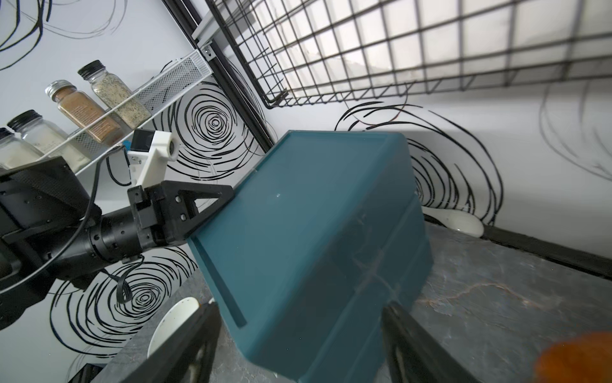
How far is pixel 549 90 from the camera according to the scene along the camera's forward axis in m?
0.205

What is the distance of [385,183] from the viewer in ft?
0.606

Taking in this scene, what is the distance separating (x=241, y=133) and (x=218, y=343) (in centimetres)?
51.8

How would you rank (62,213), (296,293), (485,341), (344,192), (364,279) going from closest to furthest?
(296,293) < (344,192) < (364,279) < (62,213) < (485,341)

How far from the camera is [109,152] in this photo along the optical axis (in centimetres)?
42.6

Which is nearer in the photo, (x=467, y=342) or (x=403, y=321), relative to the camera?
(x=403, y=321)

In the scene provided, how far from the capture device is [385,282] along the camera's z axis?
0.733 ft

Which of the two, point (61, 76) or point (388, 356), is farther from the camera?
point (61, 76)

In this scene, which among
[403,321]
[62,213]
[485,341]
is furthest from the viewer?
[485,341]

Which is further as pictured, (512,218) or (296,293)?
(512,218)

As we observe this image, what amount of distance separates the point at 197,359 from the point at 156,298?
71.2cm

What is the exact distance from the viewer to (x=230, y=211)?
0.252 m

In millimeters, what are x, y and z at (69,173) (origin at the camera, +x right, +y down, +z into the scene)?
(-244, -16, 225)

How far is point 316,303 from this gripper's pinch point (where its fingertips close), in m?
0.070

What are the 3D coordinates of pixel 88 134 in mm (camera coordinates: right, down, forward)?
(-402, -98, 405)

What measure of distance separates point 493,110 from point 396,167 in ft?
0.537

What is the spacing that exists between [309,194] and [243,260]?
0.079 meters

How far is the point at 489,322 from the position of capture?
0.251m

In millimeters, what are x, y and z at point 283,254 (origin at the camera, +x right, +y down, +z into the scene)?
(-13, 46, 165)

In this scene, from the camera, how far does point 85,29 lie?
0.438 m

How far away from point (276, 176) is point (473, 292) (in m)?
0.288

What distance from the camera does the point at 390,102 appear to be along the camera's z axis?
33.3 cm

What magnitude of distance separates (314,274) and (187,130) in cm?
58.2

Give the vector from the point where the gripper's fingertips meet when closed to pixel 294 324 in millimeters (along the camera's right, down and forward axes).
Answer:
(-4, 36, 53)

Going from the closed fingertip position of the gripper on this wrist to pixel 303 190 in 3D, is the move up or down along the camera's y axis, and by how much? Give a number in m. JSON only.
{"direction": "up", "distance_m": 0.051}

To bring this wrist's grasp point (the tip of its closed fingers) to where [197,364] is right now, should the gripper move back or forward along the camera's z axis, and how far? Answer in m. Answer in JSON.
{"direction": "back", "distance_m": 0.017}

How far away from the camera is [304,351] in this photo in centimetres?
16.1
